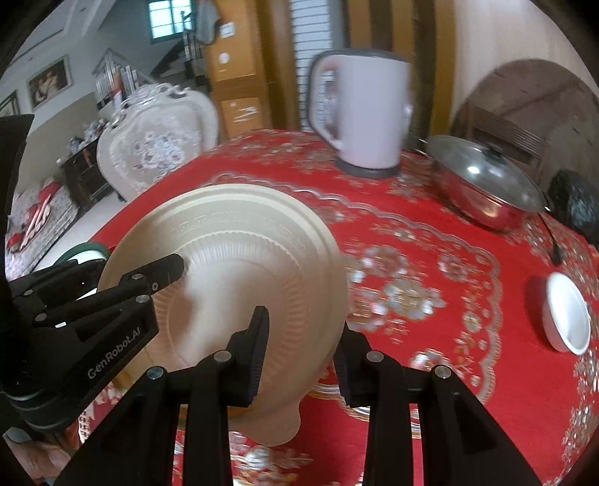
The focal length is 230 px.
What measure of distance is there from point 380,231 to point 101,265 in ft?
1.04

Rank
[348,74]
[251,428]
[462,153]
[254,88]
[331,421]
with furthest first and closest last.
[254,88], [462,153], [348,74], [331,421], [251,428]

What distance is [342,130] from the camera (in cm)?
38.2

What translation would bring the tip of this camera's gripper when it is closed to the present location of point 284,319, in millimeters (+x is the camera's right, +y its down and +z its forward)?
(-9, 5, 13)

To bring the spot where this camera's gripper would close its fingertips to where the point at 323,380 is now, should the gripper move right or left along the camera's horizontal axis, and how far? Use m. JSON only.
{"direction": "right", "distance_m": 0.023}

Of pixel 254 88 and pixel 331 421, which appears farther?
pixel 254 88

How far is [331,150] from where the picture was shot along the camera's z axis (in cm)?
50.7

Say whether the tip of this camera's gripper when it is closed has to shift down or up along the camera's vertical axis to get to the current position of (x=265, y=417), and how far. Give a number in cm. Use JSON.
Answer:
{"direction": "down", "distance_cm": 2.9}

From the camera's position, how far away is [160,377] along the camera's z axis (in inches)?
2.48

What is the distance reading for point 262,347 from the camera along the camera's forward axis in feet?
0.32

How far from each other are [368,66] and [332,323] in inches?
14.91

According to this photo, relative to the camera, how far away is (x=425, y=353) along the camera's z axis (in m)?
0.19

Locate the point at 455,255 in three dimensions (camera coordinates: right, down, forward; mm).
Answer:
(221, 2, 268)

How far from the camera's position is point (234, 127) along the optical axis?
1114mm

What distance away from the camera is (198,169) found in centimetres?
50.7

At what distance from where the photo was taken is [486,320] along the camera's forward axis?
0.20m

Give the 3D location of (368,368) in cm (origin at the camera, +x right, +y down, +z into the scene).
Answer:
(2.6, 4.1, 7.3)

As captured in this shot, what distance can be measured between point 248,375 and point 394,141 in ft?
1.42

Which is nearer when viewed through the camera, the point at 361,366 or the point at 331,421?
the point at 361,366

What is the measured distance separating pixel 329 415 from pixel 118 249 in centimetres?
20.8

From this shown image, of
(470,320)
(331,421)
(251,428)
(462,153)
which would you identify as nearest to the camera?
(251,428)

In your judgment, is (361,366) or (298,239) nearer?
(361,366)

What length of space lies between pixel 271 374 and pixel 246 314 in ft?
0.15

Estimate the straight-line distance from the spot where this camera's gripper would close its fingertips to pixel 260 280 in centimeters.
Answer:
4.4

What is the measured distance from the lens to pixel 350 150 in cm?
39.6

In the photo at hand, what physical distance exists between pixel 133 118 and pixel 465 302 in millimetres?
1022

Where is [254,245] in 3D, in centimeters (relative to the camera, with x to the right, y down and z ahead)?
(-3.0, -0.6, 16.1)
